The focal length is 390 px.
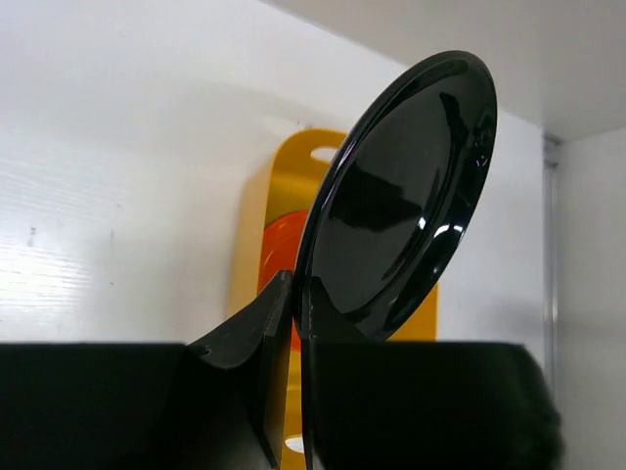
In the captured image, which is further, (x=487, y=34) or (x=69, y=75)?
(x=487, y=34)

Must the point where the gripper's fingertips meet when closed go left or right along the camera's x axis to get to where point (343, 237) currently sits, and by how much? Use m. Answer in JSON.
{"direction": "right", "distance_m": 0.020}

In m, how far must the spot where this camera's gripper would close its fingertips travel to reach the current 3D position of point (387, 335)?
0.096

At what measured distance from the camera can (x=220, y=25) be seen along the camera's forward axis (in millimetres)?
440

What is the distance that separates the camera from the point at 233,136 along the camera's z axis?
0.437 m

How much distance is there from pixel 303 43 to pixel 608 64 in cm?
44.4

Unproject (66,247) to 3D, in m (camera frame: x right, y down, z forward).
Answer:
(-0.227, 0.008, 0.349)

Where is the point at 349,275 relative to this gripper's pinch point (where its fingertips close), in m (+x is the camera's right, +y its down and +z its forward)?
(0.024, 0.001, 0.039)

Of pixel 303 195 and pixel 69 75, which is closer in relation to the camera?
pixel 69 75

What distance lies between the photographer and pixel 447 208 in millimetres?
222

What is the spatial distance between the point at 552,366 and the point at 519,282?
19.5cm

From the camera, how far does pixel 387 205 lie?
0.188m

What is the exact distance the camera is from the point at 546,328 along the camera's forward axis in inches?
28.12

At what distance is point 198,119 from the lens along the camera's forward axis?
41.8 cm

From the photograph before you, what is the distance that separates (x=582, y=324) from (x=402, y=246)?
71.8 centimetres

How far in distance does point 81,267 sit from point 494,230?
1.985 ft

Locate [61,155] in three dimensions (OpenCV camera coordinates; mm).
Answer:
(-234, -77, 353)

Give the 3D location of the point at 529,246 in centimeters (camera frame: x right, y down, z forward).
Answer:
(39.7, 1.4, 70.0)

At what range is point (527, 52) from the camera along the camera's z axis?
53.7cm

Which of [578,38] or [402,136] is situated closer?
[402,136]

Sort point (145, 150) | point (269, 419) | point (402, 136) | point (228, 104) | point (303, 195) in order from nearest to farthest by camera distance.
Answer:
point (269, 419) < point (402, 136) < point (145, 150) < point (228, 104) < point (303, 195)

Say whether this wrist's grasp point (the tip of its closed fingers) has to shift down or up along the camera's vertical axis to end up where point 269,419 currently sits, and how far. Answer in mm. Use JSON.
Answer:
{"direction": "down", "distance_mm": 20}

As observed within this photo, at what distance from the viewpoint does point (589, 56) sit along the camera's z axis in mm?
534

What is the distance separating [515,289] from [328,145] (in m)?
0.476

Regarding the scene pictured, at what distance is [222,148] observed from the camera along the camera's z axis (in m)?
0.429

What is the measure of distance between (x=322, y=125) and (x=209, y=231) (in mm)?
202

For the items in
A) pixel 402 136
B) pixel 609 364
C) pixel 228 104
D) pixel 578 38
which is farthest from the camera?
pixel 609 364
